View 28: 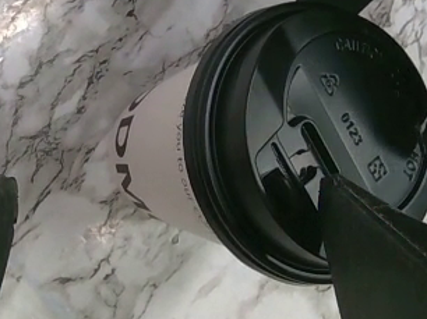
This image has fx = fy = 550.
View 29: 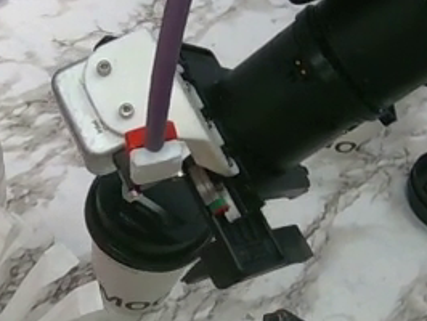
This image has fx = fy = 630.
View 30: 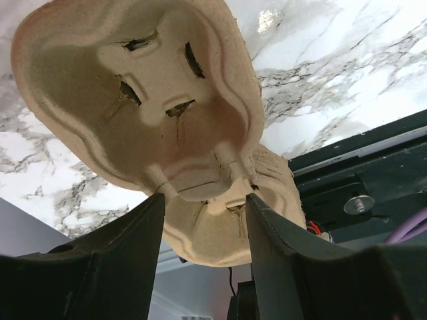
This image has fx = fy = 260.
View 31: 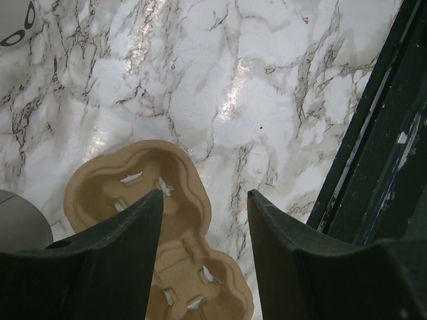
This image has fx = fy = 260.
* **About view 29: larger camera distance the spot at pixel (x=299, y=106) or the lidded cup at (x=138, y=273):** the lidded cup at (x=138, y=273)
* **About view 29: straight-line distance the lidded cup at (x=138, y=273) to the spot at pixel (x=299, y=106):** 0.178 meters
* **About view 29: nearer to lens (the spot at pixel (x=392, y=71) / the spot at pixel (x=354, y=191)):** the spot at pixel (x=392, y=71)
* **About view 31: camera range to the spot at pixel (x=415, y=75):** 0.336 meters
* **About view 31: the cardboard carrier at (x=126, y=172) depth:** 0.218 meters
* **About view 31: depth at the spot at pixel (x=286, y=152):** 0.293 meters
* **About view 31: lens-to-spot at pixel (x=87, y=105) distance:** 0.228 meters
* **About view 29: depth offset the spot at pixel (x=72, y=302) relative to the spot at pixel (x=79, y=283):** -0.224 meters
